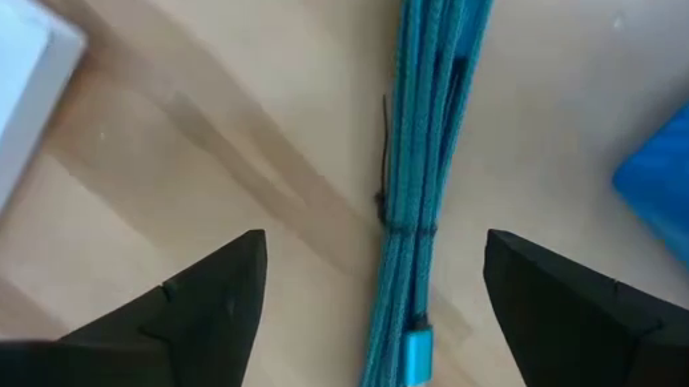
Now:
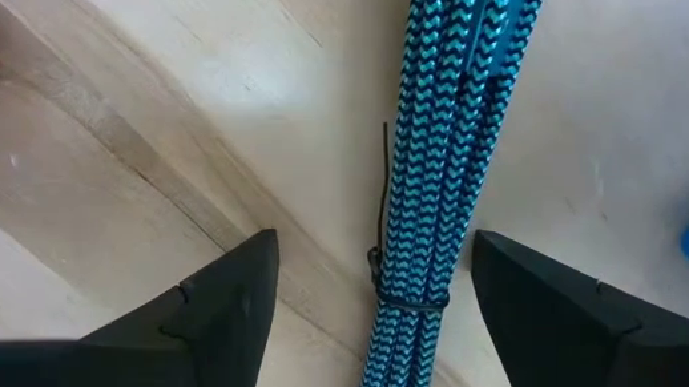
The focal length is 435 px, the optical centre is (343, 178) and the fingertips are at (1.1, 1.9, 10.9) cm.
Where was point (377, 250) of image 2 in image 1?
[381, 194]
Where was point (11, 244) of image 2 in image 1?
[97, 202]
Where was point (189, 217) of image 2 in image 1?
[235, 177]
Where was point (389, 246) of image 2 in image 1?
[390, 190]
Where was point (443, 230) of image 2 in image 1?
[428, 169]
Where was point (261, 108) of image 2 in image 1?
[291, 89]
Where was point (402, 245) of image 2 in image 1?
[400, 187]
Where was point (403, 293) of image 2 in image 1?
[402, 225]
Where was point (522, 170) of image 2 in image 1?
[485, 128]
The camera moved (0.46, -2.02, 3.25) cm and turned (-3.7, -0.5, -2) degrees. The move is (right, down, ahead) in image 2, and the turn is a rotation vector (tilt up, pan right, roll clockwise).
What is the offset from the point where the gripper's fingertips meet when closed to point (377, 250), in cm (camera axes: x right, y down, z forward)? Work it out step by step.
Match in image 1: (381, 194)
Lens distortion: small
Without the rotation = (381, 194) rotated by (3.7, 0.5, 2) degrees = (385, 167)
Parallax in y = 167 - 250 = -83 px
Pixels from centre = 167 - 178 = -11 px
Depth = (focal length × move down - pixels from centre × move ahead) / parallax = (435 × (-2.02) - (-11) × 3.25) / (-83) = (-878.7 - (-35.75)) / (-83) = -842.95 / (-83) = 10.2 cm
Right of the camera = (x - centre x) × depth / focal length = (377 - 343) × 10.2 / 435 = 0.8 cm
Down from the camera = (y - centre y) × depth / focal length = (250 - 178) × 10.2 / 435 = 1.7 cm
From the fingertips = (right, down, depth) - fingertips = (0.8, 1.7, 10.2) - (1.1, 1.9, 10.9) = (-0.3, -0.2, -0.7) cm
Between the fingers? yes
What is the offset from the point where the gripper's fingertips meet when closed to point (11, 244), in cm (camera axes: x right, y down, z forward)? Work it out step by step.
Match in image 1: (97, 202)
Lens distortion: small
Without the rotation = (97, 202) rotated by (3.7, 0.5, 2) degrees = (102, 165)
Parallax in x = 102 - 11 = 91 px
Pixels from centre = 102 - 343 = -241 px
Depth = (focal length × move right - pixels from centre × move ahead) / parallax = (435 × 0.46 - (-241) × 3.25) / 91 = (200.1 - (-783.25)) / 91 = 983.35 / 91 = 10.8 cm
Right of the camera ≈ -8.4 cm
Down from the camera ≈ 1.7 cm
From the fingertips = (right, down, depth) - fingertips = (-8.4, 1.7, 10.8) - (1.1, 1.9, 10.9) = (-9.5, -0.2, -0.1) cm
Between the fingers? no
